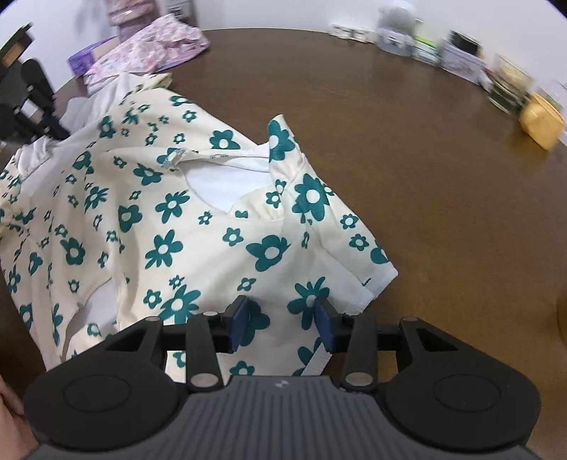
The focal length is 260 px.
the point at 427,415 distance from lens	1.6 inches.
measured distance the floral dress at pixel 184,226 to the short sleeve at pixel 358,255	4.5 inches.
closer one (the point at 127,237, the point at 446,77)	The point at 127,237.
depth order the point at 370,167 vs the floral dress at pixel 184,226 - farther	The point at 370,167.
